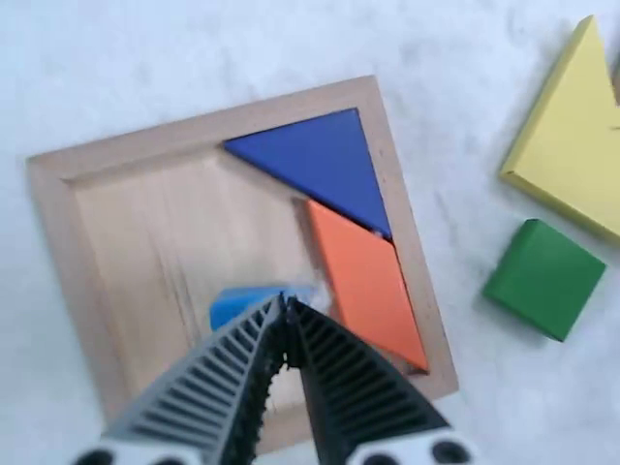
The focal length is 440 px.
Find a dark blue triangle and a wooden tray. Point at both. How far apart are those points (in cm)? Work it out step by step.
Dark blue triangle: at (320, 155), depth ≈ 14.0 cm
Wooden tray: at (160, 222), depth ≈ 14.1 cm
Difference across the image ≈ 5.5 cm
Depth difference = 14.1 − 14.0 = 0.1 cm
Distance = √(difference across the image² + depth difference²) = √(5.5² + 0.1²) = 5.5 cm
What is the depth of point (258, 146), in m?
0.138
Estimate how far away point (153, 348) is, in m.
0.144
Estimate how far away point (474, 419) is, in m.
0.156
